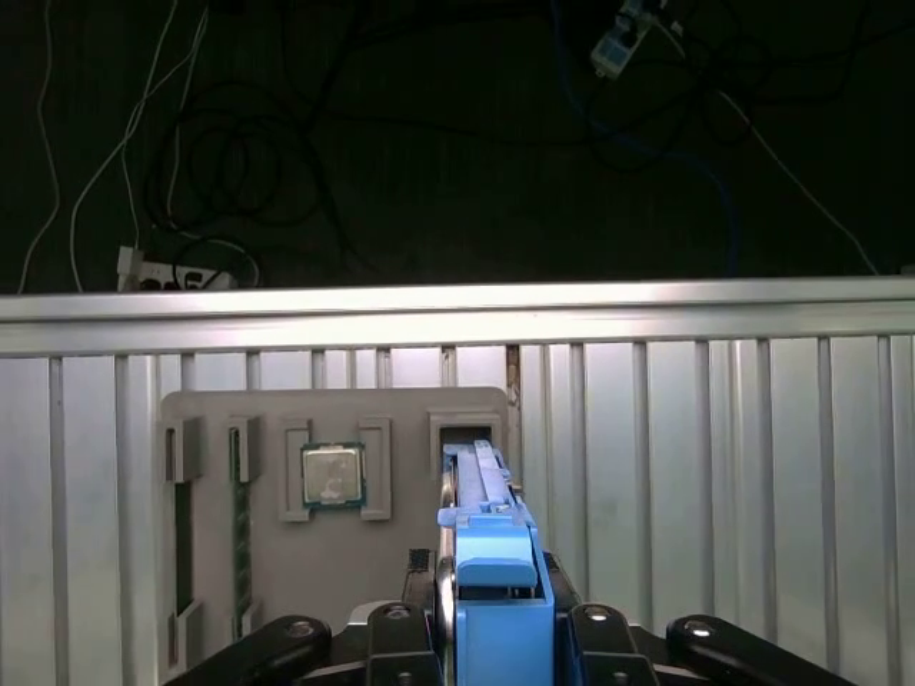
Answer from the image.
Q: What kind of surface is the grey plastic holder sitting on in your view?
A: It sits on a silvery metal surface with long parallel grooves.
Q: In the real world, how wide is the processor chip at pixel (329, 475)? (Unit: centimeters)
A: 3.5 cm.
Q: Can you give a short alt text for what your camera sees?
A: A robot gripper with a bright blue part reaches over a grey holder carrying computer components, with loose cables in the dark area beyond.
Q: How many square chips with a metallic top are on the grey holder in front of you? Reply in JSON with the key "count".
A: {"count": 1}
